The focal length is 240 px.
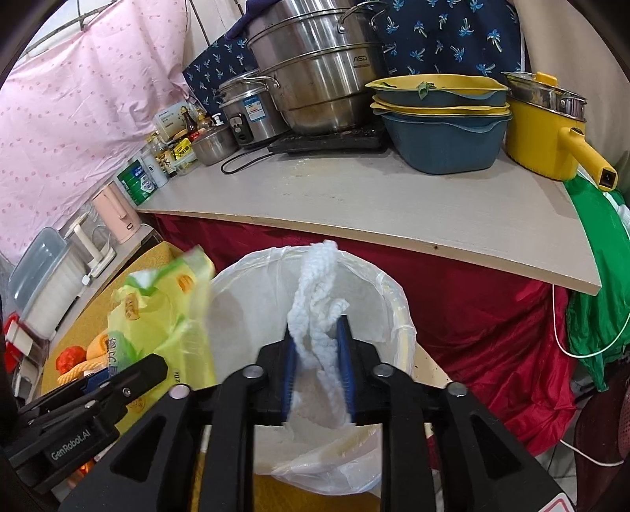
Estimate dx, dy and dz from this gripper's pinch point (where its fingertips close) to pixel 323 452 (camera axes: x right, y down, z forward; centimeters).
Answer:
(0.4, 10.0, 0.9)

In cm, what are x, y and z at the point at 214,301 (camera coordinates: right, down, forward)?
(-12.9, 4.6, 28.7)

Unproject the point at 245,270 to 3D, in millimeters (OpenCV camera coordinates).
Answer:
(-90, 8, 305)

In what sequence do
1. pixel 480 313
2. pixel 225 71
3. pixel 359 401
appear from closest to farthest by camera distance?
pixel 359 401
pixel 480 313
pixel 225 71

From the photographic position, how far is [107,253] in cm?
69.2

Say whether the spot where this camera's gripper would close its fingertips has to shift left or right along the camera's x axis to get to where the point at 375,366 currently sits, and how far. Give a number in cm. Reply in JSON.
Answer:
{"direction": "right", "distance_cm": 2.1}

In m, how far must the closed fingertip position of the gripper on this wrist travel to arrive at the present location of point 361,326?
0.201

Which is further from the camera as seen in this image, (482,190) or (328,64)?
(328,64)

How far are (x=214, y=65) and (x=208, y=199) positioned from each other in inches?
32.72

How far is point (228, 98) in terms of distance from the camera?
599mm

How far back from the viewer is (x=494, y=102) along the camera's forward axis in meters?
0.203

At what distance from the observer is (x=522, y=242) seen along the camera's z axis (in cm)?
19.3

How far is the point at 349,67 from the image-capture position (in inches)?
13.38

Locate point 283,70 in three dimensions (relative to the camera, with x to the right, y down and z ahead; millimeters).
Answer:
(-63, -370, 353)

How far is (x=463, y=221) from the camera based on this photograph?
240mm

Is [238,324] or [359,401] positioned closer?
[359,401]

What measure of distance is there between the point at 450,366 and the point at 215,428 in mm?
712

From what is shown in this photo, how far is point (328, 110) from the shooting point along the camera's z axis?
1.344ft

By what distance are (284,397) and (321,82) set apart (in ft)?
1.573

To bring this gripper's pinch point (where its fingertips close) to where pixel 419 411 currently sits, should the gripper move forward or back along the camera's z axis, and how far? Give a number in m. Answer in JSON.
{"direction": "back", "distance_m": 0.071}

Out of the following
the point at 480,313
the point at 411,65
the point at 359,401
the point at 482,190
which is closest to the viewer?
the point at 359,401

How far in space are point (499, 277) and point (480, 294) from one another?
0.060 m

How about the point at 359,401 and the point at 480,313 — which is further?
the point at 480,313

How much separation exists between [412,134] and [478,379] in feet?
1.957

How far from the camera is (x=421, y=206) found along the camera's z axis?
0.915 ft

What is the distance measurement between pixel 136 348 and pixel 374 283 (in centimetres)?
21.9

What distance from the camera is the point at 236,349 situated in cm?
32.2
